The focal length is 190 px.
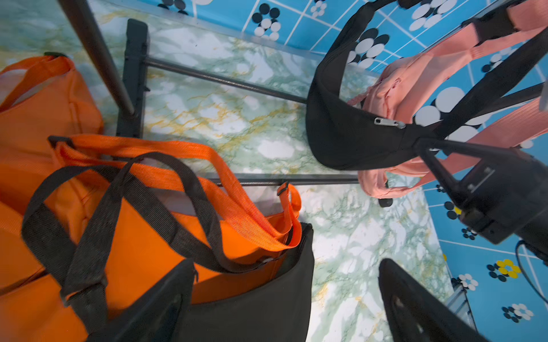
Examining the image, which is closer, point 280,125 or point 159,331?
point 159,331

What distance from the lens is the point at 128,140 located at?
0.829ft

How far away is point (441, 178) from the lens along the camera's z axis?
0.215 metres

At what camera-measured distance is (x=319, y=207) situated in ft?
1.431

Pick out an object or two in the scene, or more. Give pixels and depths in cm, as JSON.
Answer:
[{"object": "orange tote", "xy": [133, 237], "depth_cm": 22.2}]

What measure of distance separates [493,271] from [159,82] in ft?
3.249

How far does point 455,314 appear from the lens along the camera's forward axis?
5.6 cm

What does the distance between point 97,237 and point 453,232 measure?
0.912 m

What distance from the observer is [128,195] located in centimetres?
22.6

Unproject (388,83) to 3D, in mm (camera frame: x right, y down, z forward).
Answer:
(198, -137, 361)

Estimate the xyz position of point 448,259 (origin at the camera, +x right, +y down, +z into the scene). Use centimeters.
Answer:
(57.8, 32.6, 67.2)

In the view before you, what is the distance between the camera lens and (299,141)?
0.457 meters

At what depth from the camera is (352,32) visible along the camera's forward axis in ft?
0.977

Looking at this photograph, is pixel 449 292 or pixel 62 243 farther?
pixel 449 292

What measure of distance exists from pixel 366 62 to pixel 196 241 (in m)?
0.711

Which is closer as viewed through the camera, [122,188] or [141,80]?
[122,188]

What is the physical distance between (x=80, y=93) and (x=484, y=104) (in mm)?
513

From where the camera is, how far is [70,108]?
9.83 inches
